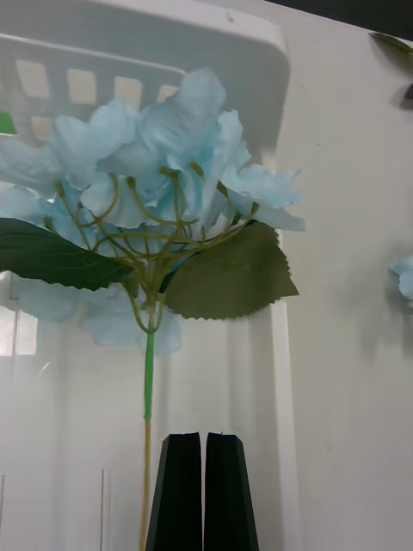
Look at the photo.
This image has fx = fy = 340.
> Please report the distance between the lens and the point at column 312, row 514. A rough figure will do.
10 inches
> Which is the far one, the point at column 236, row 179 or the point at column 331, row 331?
the point at column 331, row 331
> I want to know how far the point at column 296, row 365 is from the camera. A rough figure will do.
11 inches
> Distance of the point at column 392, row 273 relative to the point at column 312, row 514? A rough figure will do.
8 inches
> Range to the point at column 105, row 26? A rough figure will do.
6 inches
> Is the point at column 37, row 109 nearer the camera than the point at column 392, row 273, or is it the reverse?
the point at column 37, row 109
